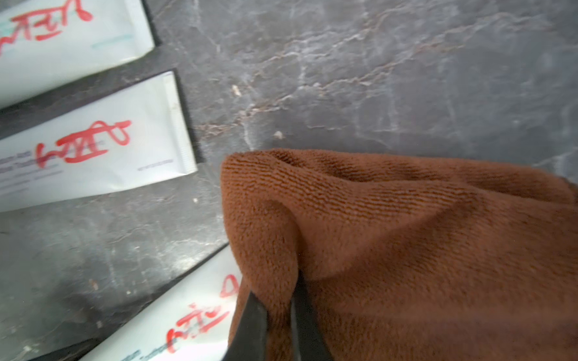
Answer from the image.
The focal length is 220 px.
What's the distance to the spot at (411, 98) from the camera position? Give it in centimeters.
=> 10.2 cm
Which one's further back, the spot at (525, 203) or the spot at (107, 315)?
=> the spot at (107, 315)
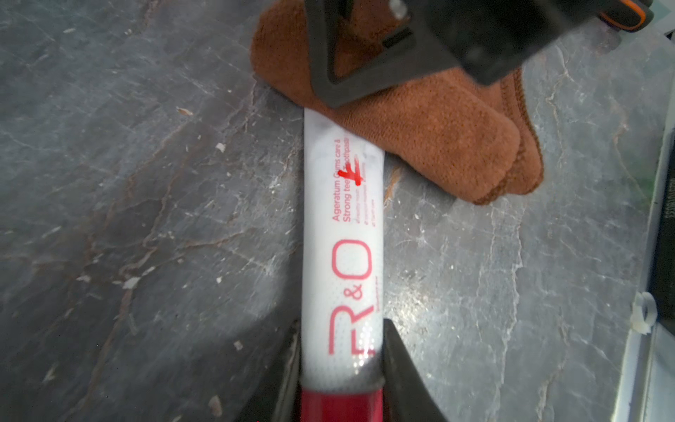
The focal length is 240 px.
What's the distance to the spot at (544, 105) from the camera position? Give it in centimeters.
=> 18.7 cm
Which one's further back, the spot at (587, 119) or the spot at (268, 39)?
=> the spot at (587, 119)
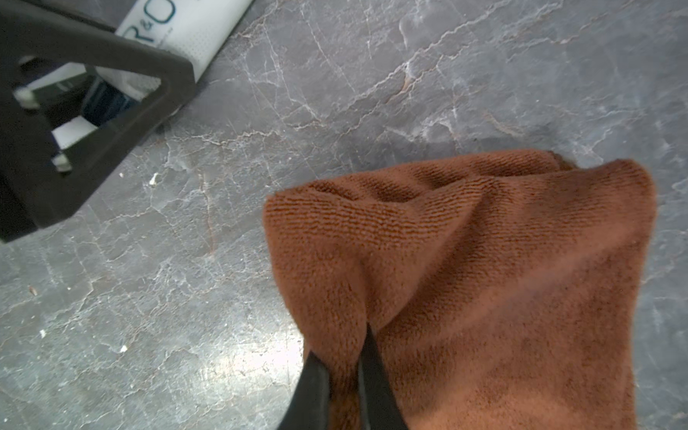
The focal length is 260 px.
What's the distance to the spot at (596, 336) from the camera position? Give it in centimeters.
=> 12.1 cm
Which one's further back, the spot at (176, 105) or the spot at (326, 390)?
=> the spot at (176, 105)
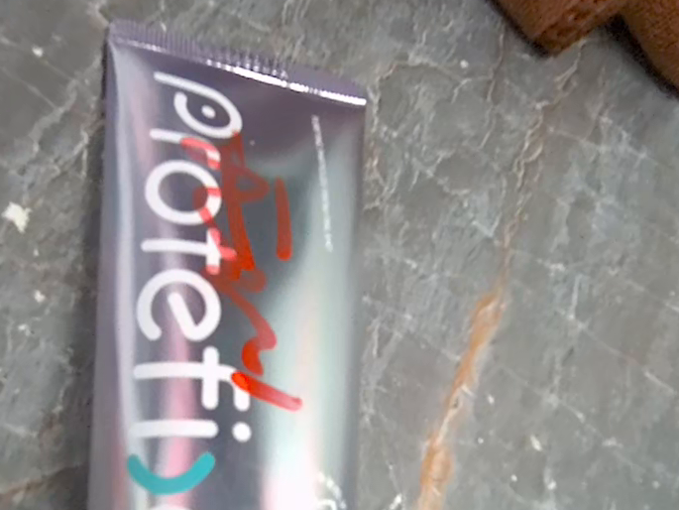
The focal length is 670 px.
What's the distance to the spot at (669, 104) from the camera position? Give it in centimeters.
=> 19.7 cm
Which one's further back, the spot at (439, 99) or the spot at (224, 359)?
=> the spot at (439, 99)
